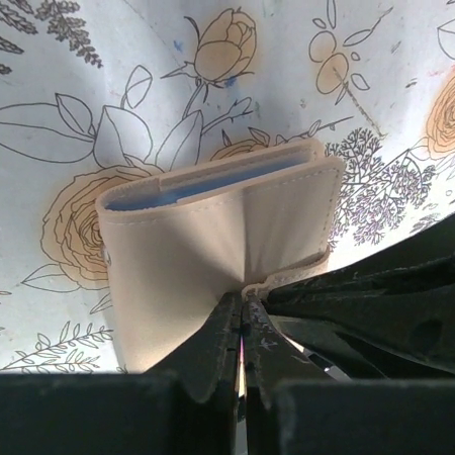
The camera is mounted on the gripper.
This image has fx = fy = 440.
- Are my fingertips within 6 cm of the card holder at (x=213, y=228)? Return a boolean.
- True
